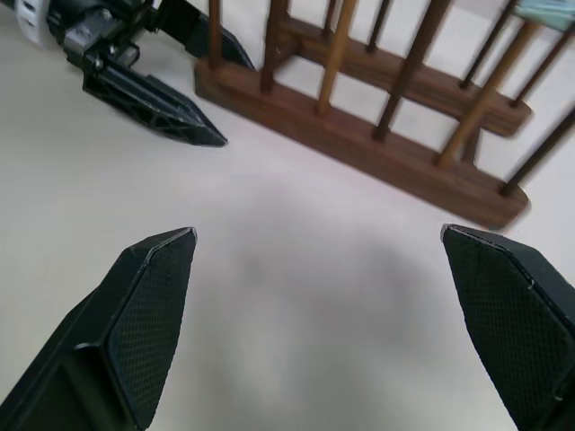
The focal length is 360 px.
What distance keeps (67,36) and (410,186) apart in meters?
0.198

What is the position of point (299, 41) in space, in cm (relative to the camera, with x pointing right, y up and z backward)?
(1.3, 13.2, -26.9)

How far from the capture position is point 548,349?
0.199 feet

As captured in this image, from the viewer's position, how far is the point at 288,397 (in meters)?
0.125

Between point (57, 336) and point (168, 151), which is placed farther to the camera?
point (168, 151)

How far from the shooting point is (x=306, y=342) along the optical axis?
138 mm

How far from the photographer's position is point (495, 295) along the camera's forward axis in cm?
7.6

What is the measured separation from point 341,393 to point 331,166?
0.123 m

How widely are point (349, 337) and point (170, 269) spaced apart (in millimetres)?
84

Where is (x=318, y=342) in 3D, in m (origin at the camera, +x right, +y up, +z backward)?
(0.014, -0.049, -0.137)

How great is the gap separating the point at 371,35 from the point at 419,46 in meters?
0.109

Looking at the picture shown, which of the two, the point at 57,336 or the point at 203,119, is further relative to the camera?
the point at 203,119

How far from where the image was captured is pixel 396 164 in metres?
0.194

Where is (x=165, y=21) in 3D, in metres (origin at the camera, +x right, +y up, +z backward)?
(-0.076, 0.126, -0.228)

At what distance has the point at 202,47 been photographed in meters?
0.237

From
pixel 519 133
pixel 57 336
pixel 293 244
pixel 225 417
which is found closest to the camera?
pixel 57 336

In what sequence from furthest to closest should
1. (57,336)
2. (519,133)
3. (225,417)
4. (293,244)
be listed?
(519,133) > (293,244) > (225,417) > (57,336)

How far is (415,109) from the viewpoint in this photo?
26.1 cm

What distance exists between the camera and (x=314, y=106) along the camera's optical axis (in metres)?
0.210

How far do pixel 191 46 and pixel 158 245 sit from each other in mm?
205

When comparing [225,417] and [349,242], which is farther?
[349,242]

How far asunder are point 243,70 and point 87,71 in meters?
0.088

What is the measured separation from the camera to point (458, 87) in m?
0.254
